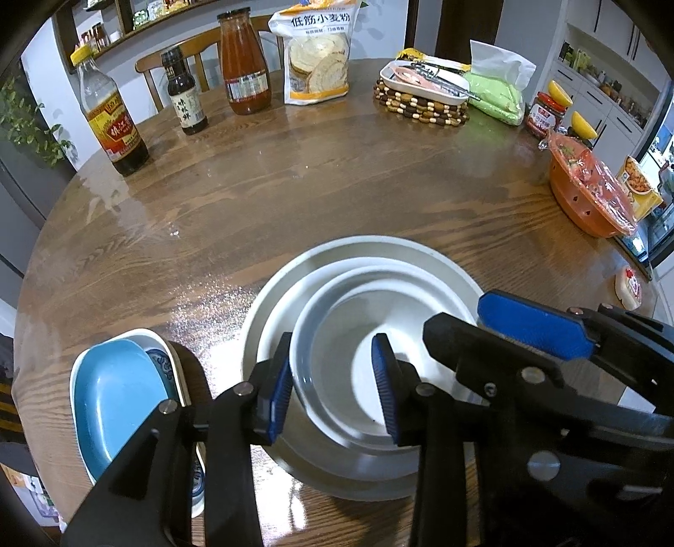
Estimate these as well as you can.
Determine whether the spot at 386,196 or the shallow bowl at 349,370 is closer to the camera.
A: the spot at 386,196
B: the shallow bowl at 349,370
B
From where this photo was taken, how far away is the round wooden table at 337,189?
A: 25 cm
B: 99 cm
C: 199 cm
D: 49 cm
A
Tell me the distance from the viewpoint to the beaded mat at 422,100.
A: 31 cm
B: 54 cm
A
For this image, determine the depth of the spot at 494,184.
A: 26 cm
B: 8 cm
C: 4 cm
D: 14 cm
A
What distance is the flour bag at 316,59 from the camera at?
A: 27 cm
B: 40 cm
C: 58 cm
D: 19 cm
A
